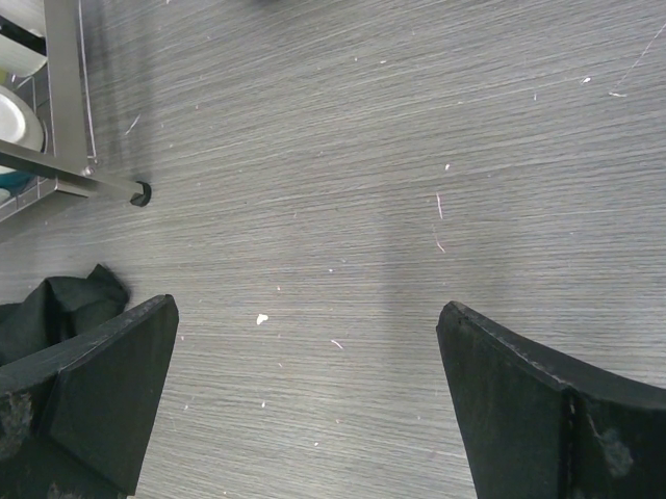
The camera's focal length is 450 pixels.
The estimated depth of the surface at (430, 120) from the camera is 29 cm.
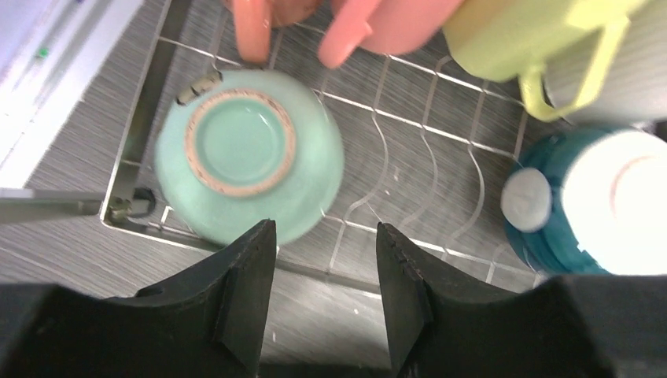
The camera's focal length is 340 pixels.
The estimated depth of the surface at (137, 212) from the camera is 25 cm.
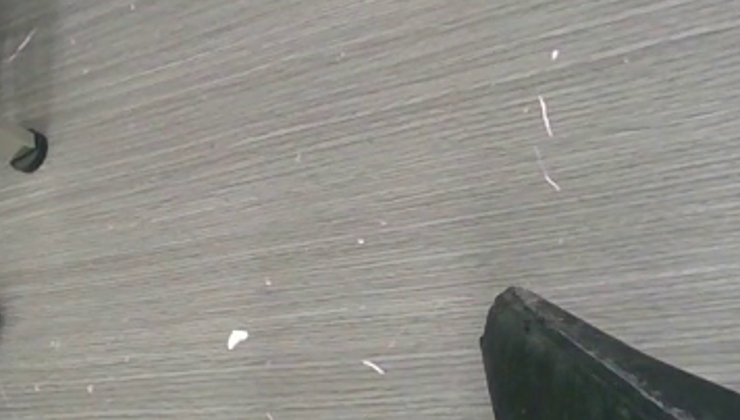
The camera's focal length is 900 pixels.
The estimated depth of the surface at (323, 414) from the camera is 35 cm.
